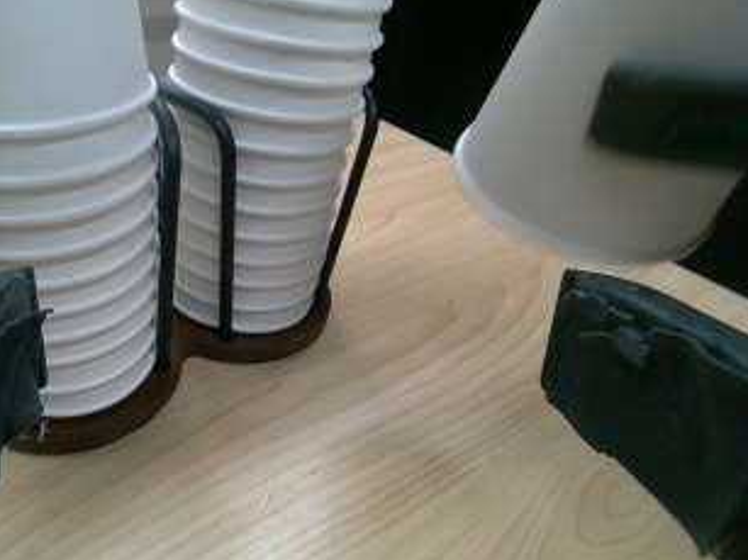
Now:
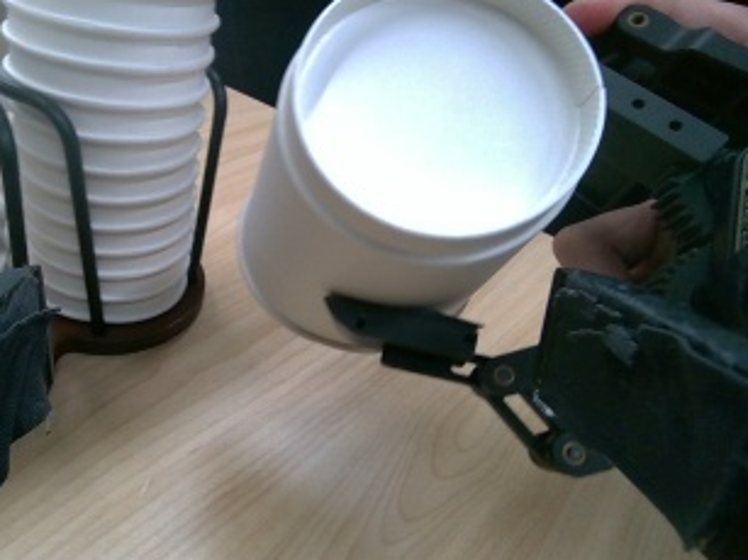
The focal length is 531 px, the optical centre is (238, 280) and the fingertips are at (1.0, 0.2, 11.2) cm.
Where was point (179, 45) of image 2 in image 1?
[341, 59]
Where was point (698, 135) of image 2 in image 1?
out of view
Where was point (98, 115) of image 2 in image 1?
[256, 126]
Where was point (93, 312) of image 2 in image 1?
[222, 320]
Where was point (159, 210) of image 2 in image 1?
[299, 224]
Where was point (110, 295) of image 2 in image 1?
[242, 304]
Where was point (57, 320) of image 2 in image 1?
[184, 324]
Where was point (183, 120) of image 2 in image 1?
[334, 136]
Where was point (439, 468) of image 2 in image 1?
[586, 533]
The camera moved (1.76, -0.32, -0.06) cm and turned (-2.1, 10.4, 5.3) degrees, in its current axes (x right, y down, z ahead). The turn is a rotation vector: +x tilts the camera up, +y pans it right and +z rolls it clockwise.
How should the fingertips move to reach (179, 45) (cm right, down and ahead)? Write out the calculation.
In image 1: (341, 59)
Lens distortion: small
Corrected for the turn = (341, 59) rotated by (2.1, -10.4, -5.3) degrees = (223, 35)
Shift in x = 223 − 179 = 44 px
Pixels from centre = 223 − 238 = -15 px
Depth = (focal length × move right − pixels from centre × move ahead) ÷ shift = (531 × 1.76 − (-15) × (-0.06)) ÷ 44 = (934.56 − 0.9) ÷ 44 = 933.66 ÷ 44 = 21.2 cm
Right of the camera = (x − centre x) × depth ÷ focal length = (179 − 238) × 21.2 ÷ 531 = -2.4 cm
Down from the camera = (y − centre y) × depth ÷ focal length = (45 − 280) × 21.2 ÷ 531 = -9.4 cm
Offset = (right, down, depth) − fingertips = (-2.4, -9.4, 21.2) − (1.0, 0.2, 11.2) = (-3.4, -9.6, 10.0) cm
If I closed now, would that point be between the fingertips? no
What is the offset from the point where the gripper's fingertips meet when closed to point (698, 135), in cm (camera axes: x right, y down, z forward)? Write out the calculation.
In image 1: out of view, so can't triangulate
Depth by eye ≈ 13.0 cm
Right of the camera = (x − centre x) × depth ÷ focal length = (698 − 238) × 13.0 ÷ 531 = 11.3 cm
Down from the camera = (y − centre y) × depth ÷ focal length = (135 − 280) × 13.0 ÷ 531 = -3.5 cm
Offset = (right, down, depth) − fingertips = (11.3, -3.5, 13.0) − (1.0, 0.2, 11.2) = (10.3, -3.7, 1.8) cm
If I closed now, would that point be between the fingertips? no
